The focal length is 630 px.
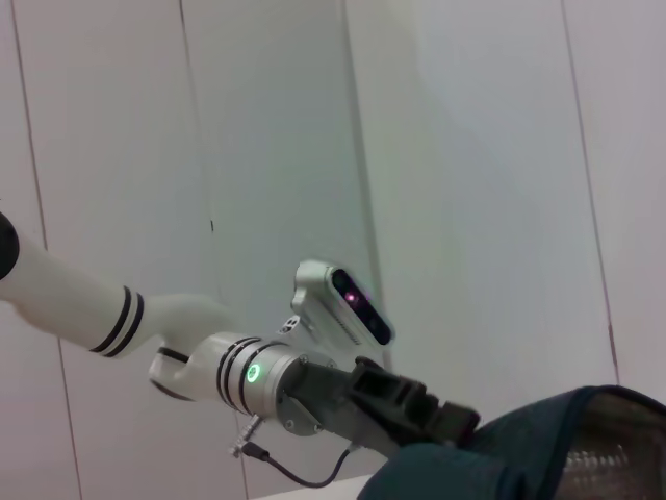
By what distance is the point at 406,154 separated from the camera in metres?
1.223

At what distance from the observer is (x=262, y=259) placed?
1511 mm

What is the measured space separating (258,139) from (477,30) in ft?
2.304

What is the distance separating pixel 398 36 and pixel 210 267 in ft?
2.225

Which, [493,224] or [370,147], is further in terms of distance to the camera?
[370,147]

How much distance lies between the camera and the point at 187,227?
149.7 centimetres

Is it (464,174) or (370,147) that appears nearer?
(464,174)

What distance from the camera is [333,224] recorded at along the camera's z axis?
152.1cm

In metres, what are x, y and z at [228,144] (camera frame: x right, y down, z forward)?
(-0.264, -0.257, 1.497)

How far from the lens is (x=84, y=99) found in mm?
1472

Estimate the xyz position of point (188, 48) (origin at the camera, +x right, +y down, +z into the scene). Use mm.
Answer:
(-353, -478, 1485)

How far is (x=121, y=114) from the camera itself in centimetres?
147.8

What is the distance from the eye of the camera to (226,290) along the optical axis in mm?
1508

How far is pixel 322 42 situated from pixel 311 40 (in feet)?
0.082

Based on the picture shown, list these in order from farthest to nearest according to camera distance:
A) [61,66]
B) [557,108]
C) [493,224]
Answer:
1. [61,66]
2. [493,224]
3. [557,108]

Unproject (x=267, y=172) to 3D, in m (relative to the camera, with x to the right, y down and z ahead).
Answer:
(-0.172, -0.192, 1.505)

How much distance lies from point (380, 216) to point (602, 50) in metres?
0.751

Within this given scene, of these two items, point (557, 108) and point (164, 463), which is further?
point (164, 463)

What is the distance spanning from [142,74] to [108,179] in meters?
0.257

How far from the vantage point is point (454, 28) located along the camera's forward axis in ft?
3.217

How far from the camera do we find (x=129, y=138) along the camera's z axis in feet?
4.860

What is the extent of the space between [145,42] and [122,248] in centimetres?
48.3

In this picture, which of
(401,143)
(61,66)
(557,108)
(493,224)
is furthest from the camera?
(61,66)
